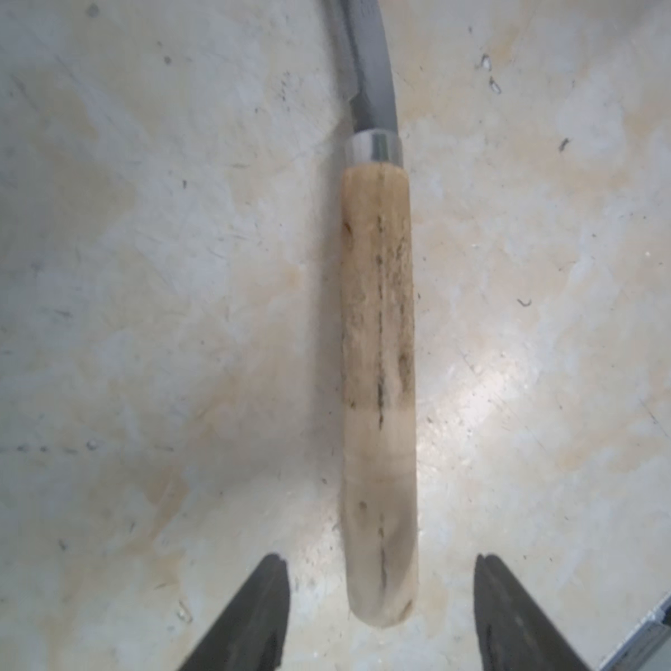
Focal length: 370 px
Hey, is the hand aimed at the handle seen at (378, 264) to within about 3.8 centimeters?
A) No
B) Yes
A
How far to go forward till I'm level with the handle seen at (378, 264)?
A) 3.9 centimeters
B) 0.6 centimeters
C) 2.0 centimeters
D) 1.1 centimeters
A
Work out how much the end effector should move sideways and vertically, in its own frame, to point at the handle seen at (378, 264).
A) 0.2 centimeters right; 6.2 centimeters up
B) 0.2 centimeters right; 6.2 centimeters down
A
